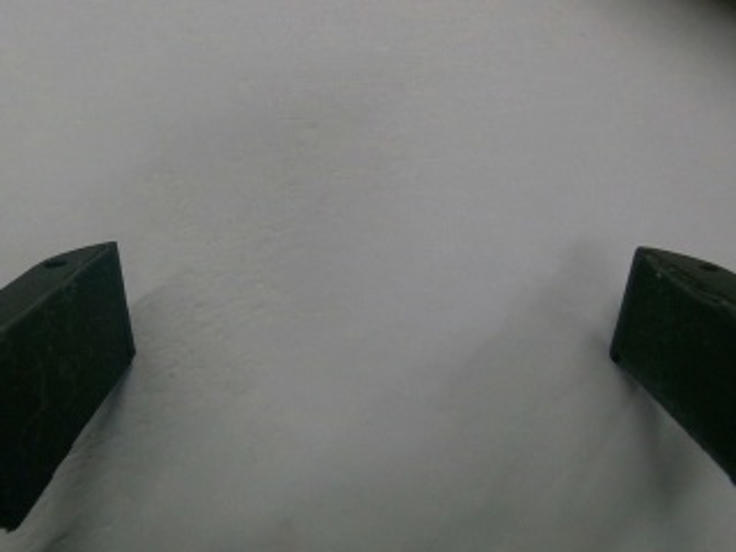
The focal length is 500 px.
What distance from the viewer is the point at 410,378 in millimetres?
96

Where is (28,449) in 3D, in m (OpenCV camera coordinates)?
(-0.042, 0.022, 0.059)

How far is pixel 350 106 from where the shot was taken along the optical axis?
0.399 ft

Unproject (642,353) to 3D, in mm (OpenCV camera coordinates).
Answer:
(45, 13, 83)

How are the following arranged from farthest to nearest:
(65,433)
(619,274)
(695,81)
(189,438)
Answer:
(695,81) → (619,274) → (189,438) → (65,433)

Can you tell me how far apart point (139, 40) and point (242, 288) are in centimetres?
7.6

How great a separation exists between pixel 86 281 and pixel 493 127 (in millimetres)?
95

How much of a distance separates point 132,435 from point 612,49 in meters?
0.148

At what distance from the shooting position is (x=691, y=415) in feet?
0.242

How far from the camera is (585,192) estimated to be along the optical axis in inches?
4.59

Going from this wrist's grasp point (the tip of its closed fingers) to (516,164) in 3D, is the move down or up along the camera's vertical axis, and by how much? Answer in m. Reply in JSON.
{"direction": "up", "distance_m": 0.028}

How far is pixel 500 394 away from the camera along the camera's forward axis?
0.315ft

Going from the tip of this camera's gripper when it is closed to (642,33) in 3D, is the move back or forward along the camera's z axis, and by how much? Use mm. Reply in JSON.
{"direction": "forward", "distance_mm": 27}

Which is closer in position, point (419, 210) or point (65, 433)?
point (65, 433)

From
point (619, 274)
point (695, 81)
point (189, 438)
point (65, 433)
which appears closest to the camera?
point (65, 433)

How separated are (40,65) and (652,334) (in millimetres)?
146

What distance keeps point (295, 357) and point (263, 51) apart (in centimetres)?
8.1

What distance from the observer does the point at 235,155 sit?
11.4 cm

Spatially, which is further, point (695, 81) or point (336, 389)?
point (695, 81)

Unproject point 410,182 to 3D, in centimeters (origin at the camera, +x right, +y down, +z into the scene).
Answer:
(0.9, -2.1, 11.4)

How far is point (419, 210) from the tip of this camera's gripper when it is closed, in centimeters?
1.8

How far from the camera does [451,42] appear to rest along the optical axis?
5.23 inches

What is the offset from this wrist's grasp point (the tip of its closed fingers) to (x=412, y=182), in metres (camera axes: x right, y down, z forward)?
(0.006, -0.023, 0.002)

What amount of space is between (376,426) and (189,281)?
4.7 cm

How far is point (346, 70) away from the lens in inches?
4.97

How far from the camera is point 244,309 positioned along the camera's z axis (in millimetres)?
99
